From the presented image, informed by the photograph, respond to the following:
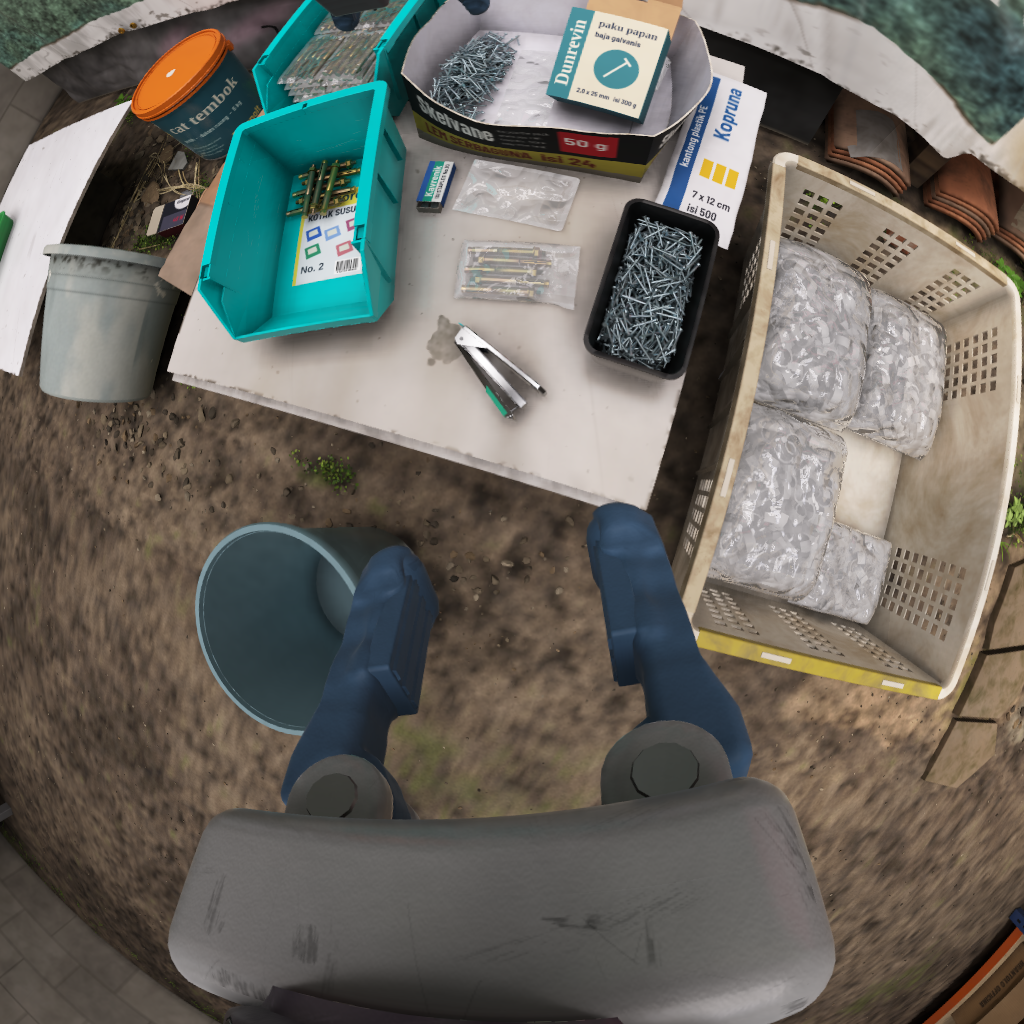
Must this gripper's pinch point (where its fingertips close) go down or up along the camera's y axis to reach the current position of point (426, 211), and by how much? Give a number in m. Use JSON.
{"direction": "up", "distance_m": 0.334}

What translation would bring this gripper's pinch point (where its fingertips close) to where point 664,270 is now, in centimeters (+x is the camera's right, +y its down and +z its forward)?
(13.8, -23.0, 26.5)

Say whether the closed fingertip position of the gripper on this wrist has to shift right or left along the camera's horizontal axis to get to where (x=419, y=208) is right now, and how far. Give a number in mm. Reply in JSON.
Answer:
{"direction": "left", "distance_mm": 97}

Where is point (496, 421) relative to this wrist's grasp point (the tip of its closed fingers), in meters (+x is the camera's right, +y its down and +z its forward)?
(-0.014, -0.098, 0.331)

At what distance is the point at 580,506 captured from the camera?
2.130 feet

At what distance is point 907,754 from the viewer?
0.592m

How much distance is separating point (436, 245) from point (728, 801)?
52.3 centimetres

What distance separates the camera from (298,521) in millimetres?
703

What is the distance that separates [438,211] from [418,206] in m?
0.024

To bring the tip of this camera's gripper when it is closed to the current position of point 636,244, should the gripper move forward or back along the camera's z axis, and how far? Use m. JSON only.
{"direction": "forward", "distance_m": 0.259}

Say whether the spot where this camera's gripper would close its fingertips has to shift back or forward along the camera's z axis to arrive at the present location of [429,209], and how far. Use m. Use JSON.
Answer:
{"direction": "forward", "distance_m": 0.320}

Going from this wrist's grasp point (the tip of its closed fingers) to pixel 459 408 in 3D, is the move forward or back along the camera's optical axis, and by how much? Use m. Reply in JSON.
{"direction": "forward", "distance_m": 0.335}

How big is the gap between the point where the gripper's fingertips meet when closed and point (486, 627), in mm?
571

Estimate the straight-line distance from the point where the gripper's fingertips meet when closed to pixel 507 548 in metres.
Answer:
0.542

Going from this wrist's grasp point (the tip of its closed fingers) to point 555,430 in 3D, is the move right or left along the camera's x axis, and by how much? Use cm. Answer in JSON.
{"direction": "right", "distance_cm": 4.1}

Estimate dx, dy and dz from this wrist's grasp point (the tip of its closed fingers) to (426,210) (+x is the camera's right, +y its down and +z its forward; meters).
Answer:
(-0.090, -0.333, 0.323)

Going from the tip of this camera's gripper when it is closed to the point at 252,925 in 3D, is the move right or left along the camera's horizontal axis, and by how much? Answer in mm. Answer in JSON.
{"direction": "left", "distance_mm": 27}

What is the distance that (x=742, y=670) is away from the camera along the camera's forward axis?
2.062 ft

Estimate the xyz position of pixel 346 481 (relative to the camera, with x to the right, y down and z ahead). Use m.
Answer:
(-0.240, -0.044, 0.680)
